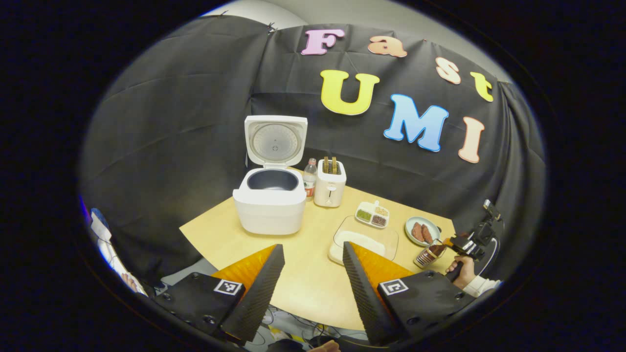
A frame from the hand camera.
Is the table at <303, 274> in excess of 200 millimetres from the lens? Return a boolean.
true
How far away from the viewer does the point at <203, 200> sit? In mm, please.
912 millimetres
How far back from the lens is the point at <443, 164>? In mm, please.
686 millimetres
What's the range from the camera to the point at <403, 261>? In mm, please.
467 millimetres
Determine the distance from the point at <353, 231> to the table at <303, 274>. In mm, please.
302 millimetres
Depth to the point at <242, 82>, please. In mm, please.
839 millimetres
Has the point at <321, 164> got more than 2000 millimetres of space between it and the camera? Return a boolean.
false
